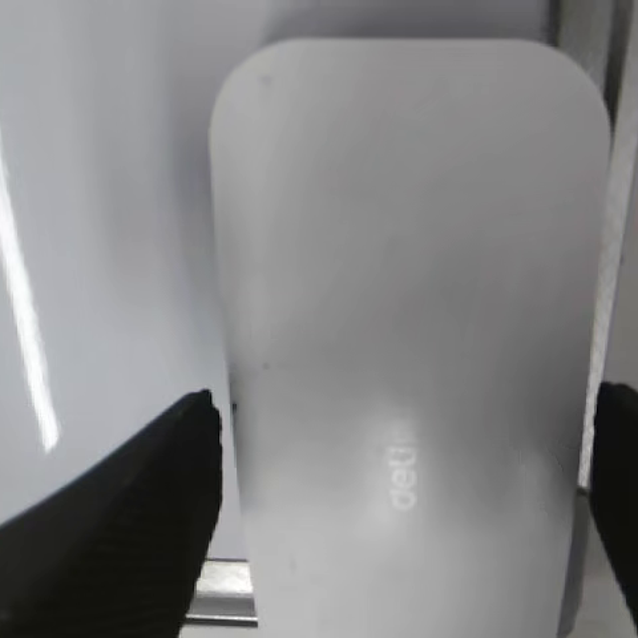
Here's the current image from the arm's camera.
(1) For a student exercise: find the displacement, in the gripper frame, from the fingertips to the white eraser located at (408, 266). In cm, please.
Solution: 0 right, 3 up, 0 back
